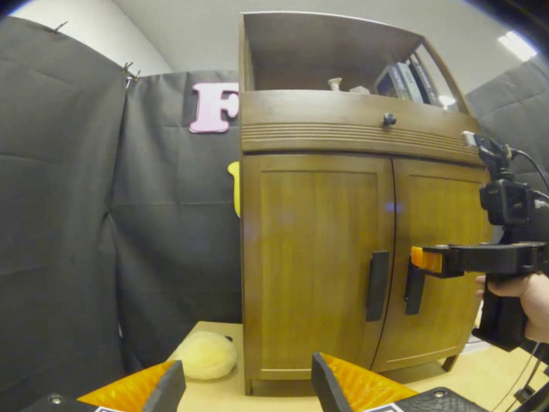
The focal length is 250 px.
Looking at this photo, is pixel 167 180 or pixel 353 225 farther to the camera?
pixel 167 180

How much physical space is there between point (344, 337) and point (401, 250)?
0.24 meters

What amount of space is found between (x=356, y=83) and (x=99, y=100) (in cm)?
117.2

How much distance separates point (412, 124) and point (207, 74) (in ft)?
3.82

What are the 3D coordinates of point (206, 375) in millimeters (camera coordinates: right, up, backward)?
(-179, -539, -526)

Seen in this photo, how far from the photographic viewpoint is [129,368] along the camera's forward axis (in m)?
0.88

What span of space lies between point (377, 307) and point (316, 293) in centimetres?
13.1

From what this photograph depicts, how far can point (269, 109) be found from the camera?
46.8 cm

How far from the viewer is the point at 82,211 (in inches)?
31.79

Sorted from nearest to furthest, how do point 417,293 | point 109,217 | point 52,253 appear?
point 417,293 < point 52,253 < point 109,217

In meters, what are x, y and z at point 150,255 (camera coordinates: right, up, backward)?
(-0.591, -0.257, -1.056)

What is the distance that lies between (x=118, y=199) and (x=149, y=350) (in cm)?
93.6

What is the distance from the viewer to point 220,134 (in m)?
1.15

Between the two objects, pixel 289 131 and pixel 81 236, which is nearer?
pixel 289 131

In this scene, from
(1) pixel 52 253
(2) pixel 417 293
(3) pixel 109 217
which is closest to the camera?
(2) pixel 417 293

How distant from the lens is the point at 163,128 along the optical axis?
3.667 ft

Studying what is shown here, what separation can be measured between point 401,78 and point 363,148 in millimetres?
504

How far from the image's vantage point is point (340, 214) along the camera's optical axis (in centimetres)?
45.7

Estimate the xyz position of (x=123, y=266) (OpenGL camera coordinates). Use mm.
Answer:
(-741, -321, -1028)

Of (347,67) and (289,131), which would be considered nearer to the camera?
(289,131)

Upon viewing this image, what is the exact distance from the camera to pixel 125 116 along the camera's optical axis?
1.08 m

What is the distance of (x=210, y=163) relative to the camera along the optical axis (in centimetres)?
112.2

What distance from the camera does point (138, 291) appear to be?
3.366 ft
